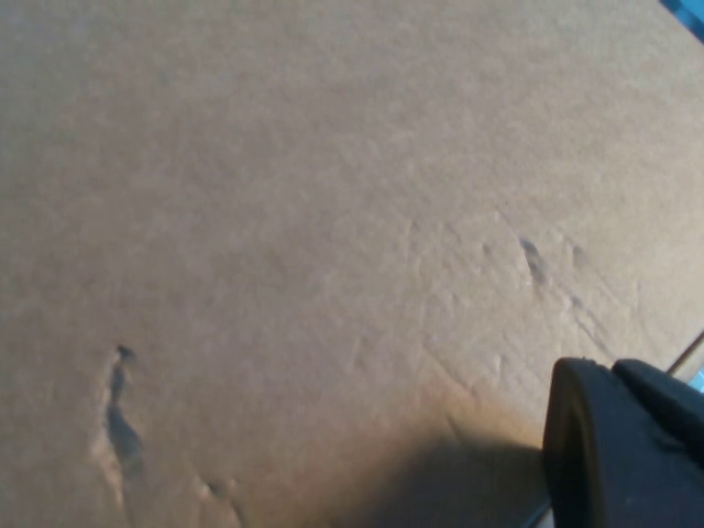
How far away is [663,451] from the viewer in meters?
0.084

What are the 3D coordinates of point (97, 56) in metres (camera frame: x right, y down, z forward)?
(-0.050, -0.044, 0.135)

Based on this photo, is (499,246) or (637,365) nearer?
(637,365)

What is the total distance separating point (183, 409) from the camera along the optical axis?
0.343ft

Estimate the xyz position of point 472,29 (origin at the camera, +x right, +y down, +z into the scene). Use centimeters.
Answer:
(3.8, -7.2, 19.9)

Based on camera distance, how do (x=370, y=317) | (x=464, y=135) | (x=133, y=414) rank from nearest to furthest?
(x=133, y=414), (x=370, y=317), (x=464, y=135)

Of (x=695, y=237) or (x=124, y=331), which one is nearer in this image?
(x=124, y=331)

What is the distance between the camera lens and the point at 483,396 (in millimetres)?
130

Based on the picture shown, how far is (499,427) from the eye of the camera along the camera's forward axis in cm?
12.7

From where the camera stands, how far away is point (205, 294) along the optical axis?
11.7 cm

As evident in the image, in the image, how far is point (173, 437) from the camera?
10.2 cm

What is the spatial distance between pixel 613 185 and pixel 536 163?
0.025 m

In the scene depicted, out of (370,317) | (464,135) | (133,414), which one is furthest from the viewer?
(464,135)

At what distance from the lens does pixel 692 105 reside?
229mm

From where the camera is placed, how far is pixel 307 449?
0.109 meters

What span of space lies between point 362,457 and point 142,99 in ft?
0.268

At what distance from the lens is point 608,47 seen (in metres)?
0.226

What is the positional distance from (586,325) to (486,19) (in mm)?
104

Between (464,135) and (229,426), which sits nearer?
(229,426)

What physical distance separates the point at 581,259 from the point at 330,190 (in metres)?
0.066

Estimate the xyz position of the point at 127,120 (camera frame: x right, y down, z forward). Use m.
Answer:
(-0.042, -0.030, 0.130)

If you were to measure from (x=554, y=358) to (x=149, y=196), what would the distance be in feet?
0.293

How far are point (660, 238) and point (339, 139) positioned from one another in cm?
9.4
